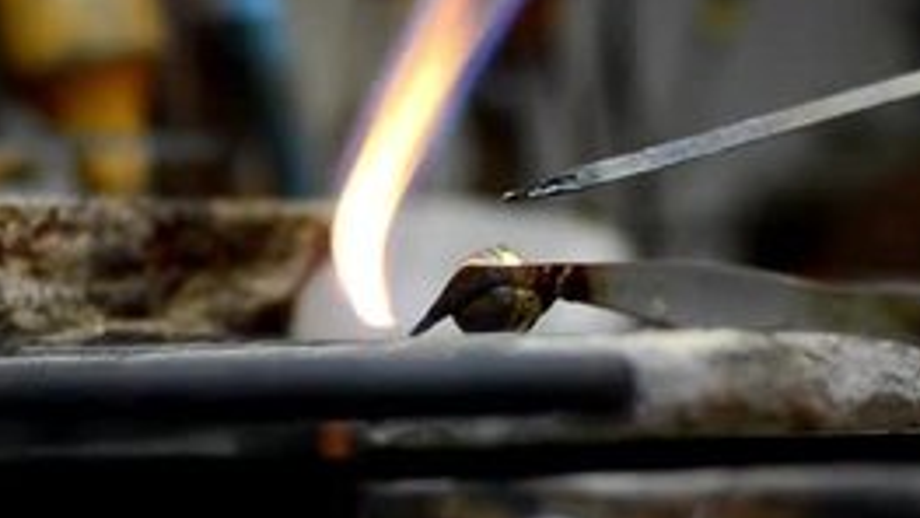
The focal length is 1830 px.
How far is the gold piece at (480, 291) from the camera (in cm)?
107.3
